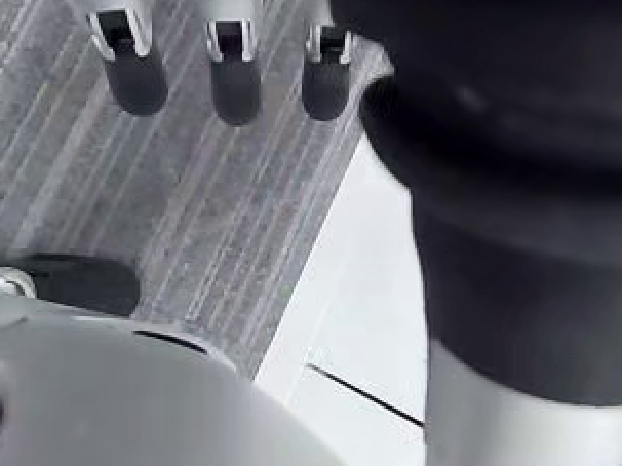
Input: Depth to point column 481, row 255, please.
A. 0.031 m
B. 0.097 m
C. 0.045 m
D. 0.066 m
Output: D.
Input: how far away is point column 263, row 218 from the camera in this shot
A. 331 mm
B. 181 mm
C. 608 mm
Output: C.
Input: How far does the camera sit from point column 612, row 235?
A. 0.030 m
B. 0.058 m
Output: B.
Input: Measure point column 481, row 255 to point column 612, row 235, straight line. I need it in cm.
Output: 1.3 cm
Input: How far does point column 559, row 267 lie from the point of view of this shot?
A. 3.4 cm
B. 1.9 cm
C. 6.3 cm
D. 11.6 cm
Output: C.
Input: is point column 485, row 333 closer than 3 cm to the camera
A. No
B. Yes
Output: A.
